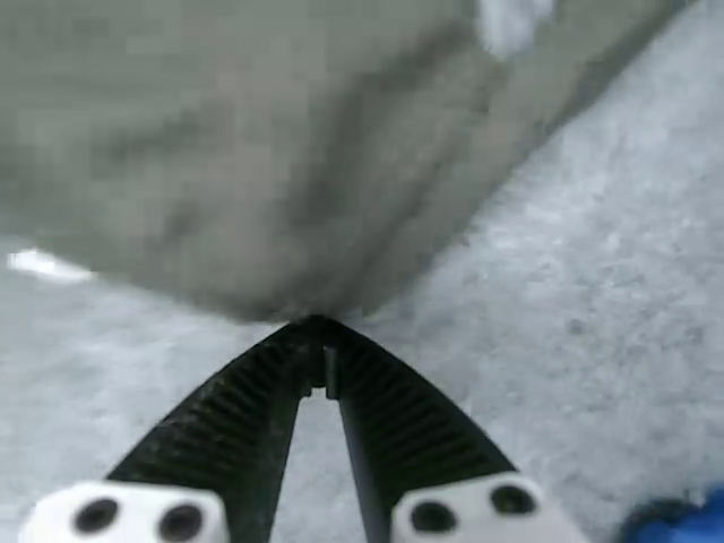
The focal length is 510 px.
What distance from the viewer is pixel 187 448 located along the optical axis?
3.47 inches

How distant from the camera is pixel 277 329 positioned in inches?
5.60

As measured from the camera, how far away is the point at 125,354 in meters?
0.151

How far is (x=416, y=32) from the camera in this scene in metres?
0.100

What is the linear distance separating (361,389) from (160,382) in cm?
7.7

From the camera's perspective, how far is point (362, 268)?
129mm

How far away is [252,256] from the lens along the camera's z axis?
130mm

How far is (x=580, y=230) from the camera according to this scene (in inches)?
4.70

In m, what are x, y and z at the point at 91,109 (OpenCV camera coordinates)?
(-0.058, -0.034, 0.114)

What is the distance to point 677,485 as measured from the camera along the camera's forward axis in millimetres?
163

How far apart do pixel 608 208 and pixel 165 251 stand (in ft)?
0.351

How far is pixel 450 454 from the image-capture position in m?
0.089

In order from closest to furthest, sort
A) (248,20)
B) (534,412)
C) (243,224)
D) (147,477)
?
(147,477) < (248,20) < (243,224) < (534,412)

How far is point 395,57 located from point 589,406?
111 mm

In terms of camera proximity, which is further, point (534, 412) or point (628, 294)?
point (534, 412)

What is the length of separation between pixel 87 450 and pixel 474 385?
0.431 ft

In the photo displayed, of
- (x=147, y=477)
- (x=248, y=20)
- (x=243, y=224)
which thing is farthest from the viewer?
(x=243, y=224)

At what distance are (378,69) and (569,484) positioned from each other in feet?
0.465

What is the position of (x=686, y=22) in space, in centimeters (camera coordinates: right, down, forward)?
(6.2, -4.6, 9.7)

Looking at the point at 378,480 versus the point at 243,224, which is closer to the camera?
the point at 378,480

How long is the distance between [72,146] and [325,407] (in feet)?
0.318

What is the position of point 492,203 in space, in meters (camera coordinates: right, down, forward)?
(0.031, -0.014, 0.117)

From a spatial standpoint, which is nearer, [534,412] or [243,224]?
[243,224]
